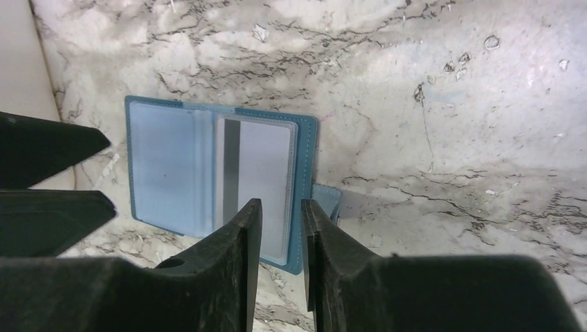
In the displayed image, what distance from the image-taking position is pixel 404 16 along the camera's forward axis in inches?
5.69

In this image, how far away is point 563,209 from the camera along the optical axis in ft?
0.433

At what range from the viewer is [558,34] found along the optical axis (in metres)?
0.121

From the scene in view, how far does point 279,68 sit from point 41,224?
136 millimetres

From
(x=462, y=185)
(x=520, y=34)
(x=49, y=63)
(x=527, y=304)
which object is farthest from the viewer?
(x=49, y=63)

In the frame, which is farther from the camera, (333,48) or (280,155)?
(280,155)

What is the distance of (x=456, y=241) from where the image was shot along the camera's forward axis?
0.154m

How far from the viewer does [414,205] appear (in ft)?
0.526

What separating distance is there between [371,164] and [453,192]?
43 millimetres

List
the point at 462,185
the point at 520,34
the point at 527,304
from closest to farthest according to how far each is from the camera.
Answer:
the point at 527,304 < the point at 520,34 < the point at 462,185

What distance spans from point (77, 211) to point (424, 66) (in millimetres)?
165

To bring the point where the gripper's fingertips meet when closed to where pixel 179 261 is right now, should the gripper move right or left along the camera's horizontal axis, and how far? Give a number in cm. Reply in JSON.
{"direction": "left", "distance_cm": 2.2}

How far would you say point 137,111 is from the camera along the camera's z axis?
0.723 feet

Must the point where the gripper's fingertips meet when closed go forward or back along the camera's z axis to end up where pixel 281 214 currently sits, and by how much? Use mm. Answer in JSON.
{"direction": "forward", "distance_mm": 40}

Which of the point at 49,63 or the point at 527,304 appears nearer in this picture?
the point at 527,304

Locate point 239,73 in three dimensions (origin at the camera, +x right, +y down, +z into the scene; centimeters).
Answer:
(-3.6, -6.1, 19.2)

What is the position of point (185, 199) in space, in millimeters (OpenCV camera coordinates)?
(-82, 23, 221)

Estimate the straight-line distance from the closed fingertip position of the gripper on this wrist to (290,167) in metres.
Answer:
0.038

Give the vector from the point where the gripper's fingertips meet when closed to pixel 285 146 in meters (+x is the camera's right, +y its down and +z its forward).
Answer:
(0.001, -0.031, 0.032)

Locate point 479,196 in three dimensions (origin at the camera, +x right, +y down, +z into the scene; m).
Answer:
(0.090, 0.014, 0.146)

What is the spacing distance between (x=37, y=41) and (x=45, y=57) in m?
0.014

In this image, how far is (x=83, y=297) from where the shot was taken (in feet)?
0.101

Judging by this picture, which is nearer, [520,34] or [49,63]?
[520,34]

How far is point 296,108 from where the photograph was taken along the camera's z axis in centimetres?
18.0

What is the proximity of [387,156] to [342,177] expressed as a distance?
1.10 inches

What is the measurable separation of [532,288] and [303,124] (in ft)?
0.495

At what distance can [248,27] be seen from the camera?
0.183 m
